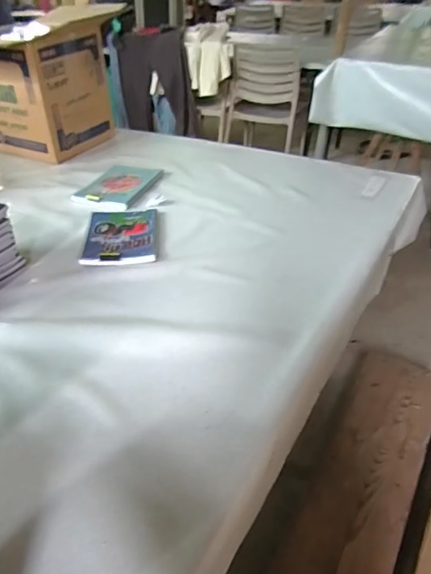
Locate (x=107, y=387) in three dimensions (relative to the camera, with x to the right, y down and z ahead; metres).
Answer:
(-0.154, 0.145, 0.578)

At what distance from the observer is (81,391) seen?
575 mm

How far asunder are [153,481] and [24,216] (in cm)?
78.1

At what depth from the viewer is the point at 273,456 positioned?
0.535m

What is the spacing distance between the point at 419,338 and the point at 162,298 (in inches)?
58.30

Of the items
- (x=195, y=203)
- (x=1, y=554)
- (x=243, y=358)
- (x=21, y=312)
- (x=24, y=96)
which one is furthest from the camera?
(x=24, y=96)

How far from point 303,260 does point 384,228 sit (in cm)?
21.0

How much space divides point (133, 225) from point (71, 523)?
2.234ft

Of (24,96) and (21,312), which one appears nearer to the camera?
(21,312)

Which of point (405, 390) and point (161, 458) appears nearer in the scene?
point (161, 458)

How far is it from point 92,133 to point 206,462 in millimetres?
1203

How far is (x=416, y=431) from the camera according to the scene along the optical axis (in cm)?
122.5

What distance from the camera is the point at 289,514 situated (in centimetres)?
104.9

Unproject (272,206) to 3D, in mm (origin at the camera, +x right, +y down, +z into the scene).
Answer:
(127, -176, 1076)

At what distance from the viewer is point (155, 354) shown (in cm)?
63.5

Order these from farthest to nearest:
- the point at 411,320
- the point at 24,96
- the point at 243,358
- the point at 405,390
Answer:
the point at 411,320
the point at 405,390
the point at 24,96
the point at 243,358

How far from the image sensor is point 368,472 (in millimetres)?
1148

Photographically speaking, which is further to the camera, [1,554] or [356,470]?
[356,470]

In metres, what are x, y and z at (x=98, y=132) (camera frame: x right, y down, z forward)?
(-0.374, -0.462, 1.422)

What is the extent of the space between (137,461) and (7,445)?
6.91 inches

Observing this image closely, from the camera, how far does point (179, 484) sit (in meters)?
0.455

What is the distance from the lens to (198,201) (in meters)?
1.090

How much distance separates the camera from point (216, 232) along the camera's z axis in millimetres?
972
